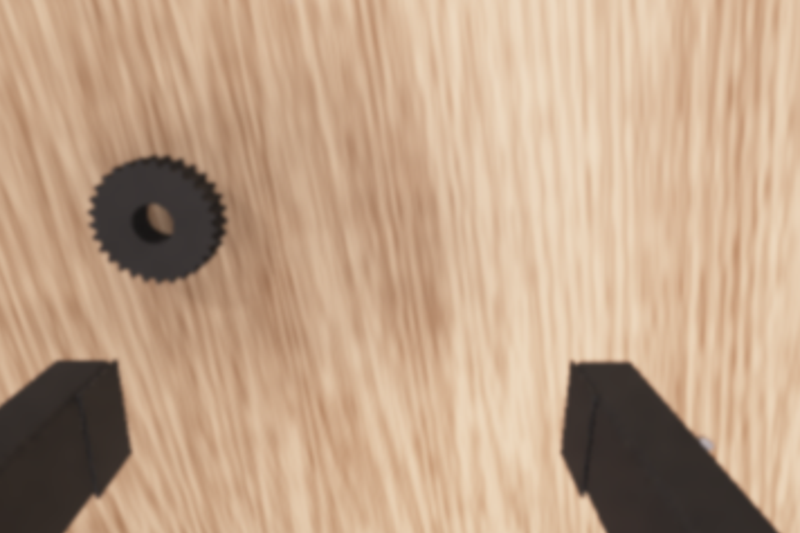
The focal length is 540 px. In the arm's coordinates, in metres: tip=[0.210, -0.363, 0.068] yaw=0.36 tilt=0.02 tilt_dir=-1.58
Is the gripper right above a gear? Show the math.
Gear: pixel (138, 230)
Spot straight below the gripper: (366, 273)
Gap right in the picture ≈ -0.075 m
Gap up in the picture ≈ 0.019 m
Picture right, in the arm's axes = (cos(yaw), sin(yaw)) = (cos(0.36), sin(0.36)) = (0.936, 0.352)
Picture up, in the arm's axes = (-sin(yaw), cos(yaw)) = (-0.352, 0.936)
Move = gap right * picture right + gap up * picture up = -0.075 * (0.936, 0.352) + 0.019 * (-0.352, 0.936) = (-0.077, -0.009) m
New position = tip + move = (0.210, -0.363) + (-0.077, -0.009) = (0.133, -0.372) m
Distance to move = sqrt((-0.077)^2 + (-0.009)^2) = 0.078 m
Lined up (within 0.02 m)? 0.078 >= 0.02, so no
